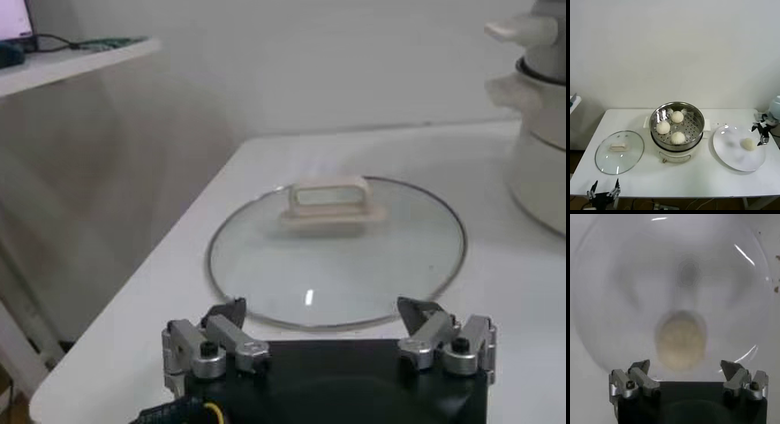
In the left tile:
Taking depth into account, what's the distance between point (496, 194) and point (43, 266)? about 121.3 cm
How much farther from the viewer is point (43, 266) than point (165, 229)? about 18.1 cm
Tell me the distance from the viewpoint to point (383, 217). about 40.0 cm
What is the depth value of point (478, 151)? about 56.5 cm
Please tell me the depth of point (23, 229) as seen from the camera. about 108.5 cm
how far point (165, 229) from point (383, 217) about 70.1 cm
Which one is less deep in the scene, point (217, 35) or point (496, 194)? point (496, 194)
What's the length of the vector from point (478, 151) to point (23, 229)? about 115.6 cm
